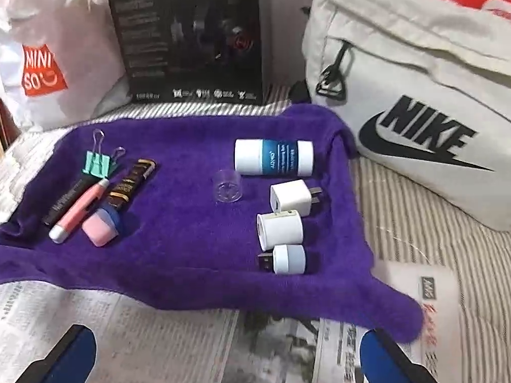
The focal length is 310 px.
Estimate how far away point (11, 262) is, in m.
0.243
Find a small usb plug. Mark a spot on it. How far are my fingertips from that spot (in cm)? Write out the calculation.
Where the fingertips would meet: pixel (231, 324), depth ≈ 12.9 cm
Small usb plug: pixel (287, 258), depth ≈ 22.2 cm
Forward = object depth - fingertip depth = 22.2 - 12.9 = 9.3 cm
Right of the fingertips ≈ 4.1 cm
Down from the fingertips ≈ -2.2 cm
Distance = sqrt(forward^2 + right^2 + down^2) = sqrt(9.3^2 + 4.1^2 + (-2.2)^2) = 10.4 cm
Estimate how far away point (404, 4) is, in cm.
21.0
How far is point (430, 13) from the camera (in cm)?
20.1
